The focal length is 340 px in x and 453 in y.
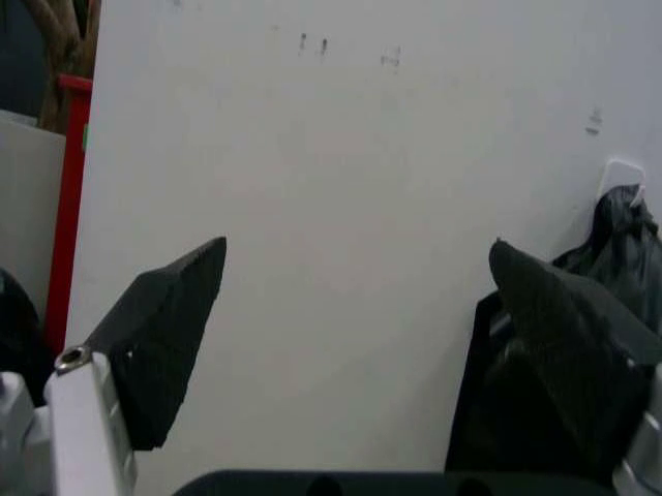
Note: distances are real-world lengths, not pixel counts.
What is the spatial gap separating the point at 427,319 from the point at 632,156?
1.042ft

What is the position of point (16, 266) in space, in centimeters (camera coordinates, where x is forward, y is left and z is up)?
(69.9, 66.7, -2.4)

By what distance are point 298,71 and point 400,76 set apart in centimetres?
14.4

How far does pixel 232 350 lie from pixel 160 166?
23.4 centimetres

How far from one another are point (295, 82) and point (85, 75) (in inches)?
25.82

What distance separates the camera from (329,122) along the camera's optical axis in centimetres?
47.4

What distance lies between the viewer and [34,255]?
27.89 inches

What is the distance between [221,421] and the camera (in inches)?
20.21

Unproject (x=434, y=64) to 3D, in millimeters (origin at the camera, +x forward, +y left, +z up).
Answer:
(459, -145, 193)

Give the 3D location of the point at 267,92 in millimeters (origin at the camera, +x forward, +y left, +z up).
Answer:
(478, 90, 171)

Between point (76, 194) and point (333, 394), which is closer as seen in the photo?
point (333, 394)

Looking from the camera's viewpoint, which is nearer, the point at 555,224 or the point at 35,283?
the point at 555,224

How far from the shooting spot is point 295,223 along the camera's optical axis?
487mm

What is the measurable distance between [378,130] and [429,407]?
309 millimetres

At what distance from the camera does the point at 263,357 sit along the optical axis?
1.647ft

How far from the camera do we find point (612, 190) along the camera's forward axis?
437mm

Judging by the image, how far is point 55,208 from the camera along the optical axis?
71.7 cm

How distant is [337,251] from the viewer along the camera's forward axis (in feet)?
1.589

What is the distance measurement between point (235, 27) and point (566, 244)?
20.42 inches

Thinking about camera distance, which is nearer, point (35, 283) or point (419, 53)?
point (419, 53)

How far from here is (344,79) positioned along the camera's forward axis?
46.9cm
